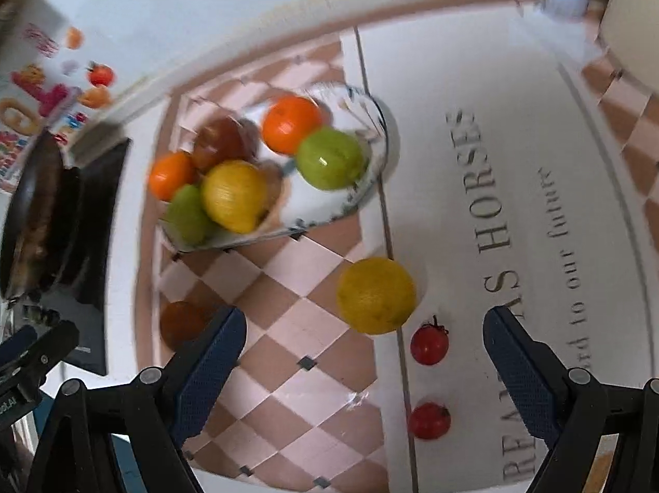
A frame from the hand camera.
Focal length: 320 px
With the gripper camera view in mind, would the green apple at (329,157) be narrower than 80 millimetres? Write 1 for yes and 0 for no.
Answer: 1
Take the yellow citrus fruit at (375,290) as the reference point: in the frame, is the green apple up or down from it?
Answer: Up.
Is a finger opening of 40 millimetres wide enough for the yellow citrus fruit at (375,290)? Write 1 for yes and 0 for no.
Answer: 0
